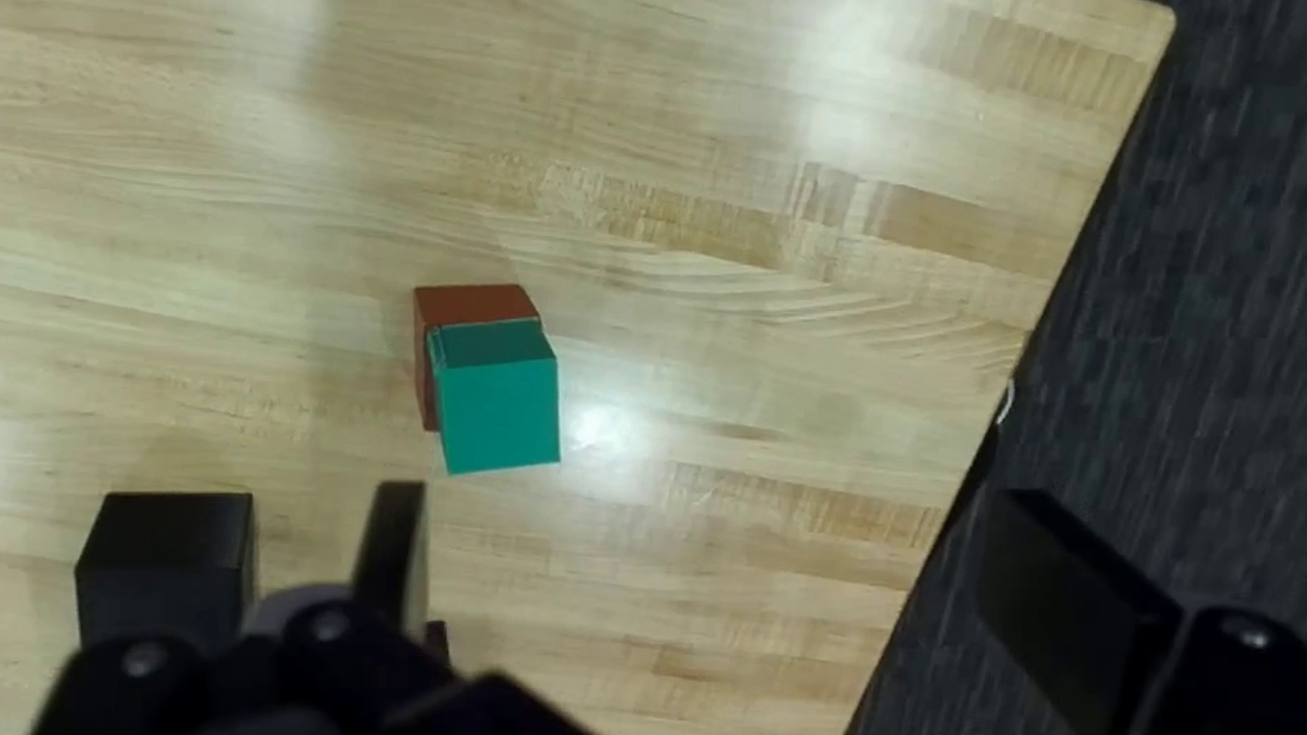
1. From this view, does the green block seen at (491, 357) appear narrower than 6.2 cm?
Yes
2. On screen, must the black cube seen at (164, 567) move down or up to reach the green block seen at (491, 357)?
Up
3. The black cube seen at (164, 567): which way does the green block seen at (491, 357) have to move to get there, right or left?
Left
